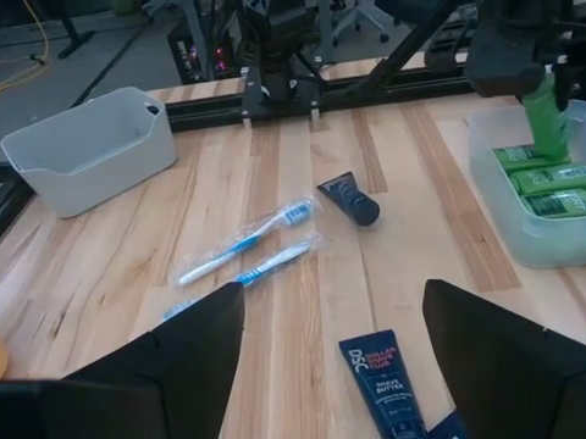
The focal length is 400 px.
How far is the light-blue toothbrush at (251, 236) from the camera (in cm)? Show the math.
Physical size ≈ 16.5 cm
Opposite edges: (180, 276), (312, 204)
Size in the image = √((312 − 180)² + (276 − 204)²) = 150 px
Depth = focal length × physical size / size in the image = 400 × 16.5 / 150 = 44.0 cm
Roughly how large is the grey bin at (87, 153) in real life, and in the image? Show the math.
Physical size ≈ 18.3 cm
Opposite edges: (27, 182), (167, 118)
Size in the image = √((167 − 27)² + (182 − 118)²) = 154 px
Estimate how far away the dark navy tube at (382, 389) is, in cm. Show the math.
Physical size ≈ 3.4 cm
Opposite edges: (363, 396), (409, 381)
Size in the image = √((409 − 363)² + (396 − 381)²) = 48 px
Depth = focal length × physical size / size in the image = 400 × 3.4 / 48 = 28.3 cm
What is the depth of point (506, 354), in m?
0.071
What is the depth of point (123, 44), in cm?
391.5
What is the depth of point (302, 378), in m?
0.310
